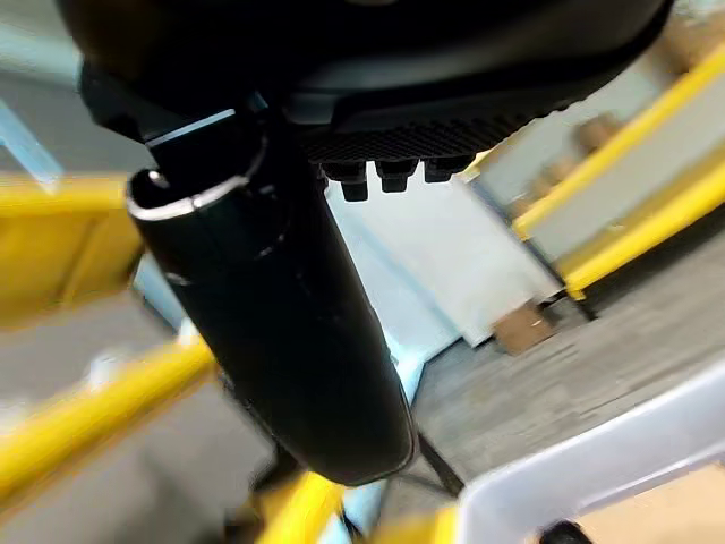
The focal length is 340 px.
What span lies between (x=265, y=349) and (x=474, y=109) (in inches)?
2.08

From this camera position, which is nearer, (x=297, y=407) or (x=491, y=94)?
(x=491, y=94)

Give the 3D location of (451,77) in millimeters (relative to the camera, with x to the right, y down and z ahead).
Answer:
(12, -28, 48)

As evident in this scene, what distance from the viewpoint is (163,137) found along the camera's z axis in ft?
0.159

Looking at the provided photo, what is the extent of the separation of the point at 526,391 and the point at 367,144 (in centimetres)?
179.7

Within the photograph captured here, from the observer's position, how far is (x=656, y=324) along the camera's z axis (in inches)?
52.28

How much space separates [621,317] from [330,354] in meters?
1.859

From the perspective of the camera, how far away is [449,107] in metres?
0.053

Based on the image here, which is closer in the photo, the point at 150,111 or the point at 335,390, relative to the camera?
the point at 150,111

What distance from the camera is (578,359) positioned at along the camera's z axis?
4.960ft

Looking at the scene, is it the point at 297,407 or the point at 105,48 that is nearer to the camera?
the point at 105,48

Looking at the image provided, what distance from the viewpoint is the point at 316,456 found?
84mm

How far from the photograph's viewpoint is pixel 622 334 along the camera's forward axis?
143.0 cm

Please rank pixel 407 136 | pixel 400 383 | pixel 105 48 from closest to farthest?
pixel 105 48 → pixel 407 136 → pixel 400 383

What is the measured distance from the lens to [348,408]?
77 millimetres

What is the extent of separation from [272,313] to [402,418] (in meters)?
0.050

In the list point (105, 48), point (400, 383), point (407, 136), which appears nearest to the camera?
point (105, 48)

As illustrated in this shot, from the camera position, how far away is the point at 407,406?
3.59 inches

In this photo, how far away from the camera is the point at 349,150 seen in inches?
2.65

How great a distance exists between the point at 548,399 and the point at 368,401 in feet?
5.404

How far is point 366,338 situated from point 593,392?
1.560 m

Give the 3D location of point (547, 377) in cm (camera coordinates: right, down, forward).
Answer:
(84.3, 43.6, 156.5)

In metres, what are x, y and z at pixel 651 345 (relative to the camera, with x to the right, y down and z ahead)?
(1.071, 0.233, 1.270)
